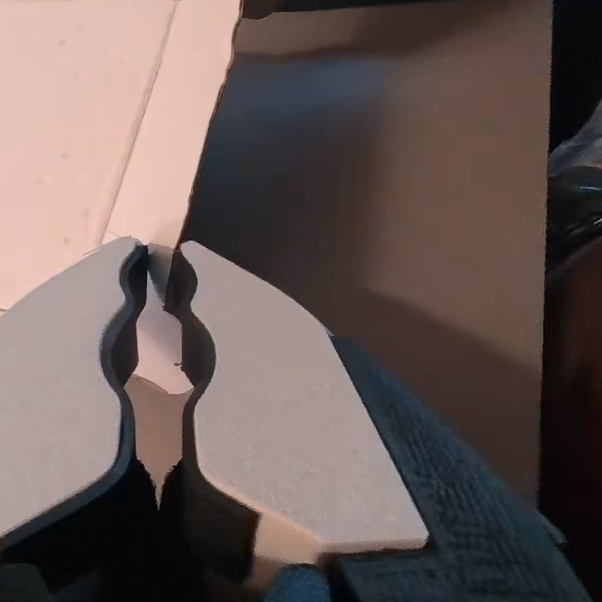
Please report the distance between the lens and the spot at 259,334. A rough figure will do. Write numbers in words.
four inches
Distance, the spot at 126,91 to the spot at 410,548? A rough figure will do. Write numbers in words.
seven inches
The spot at 410,548 vs the spot at 437,178, which is nearer the lens?
the spot at 410,548
Find the depth of the spot at 504,35. A rough figure will do. Write numbers in words.
eleven inches
Compute the depth of the spot at 370,199 in camera coordinates. A rough figure will do. Write numbers in words.
ten inches
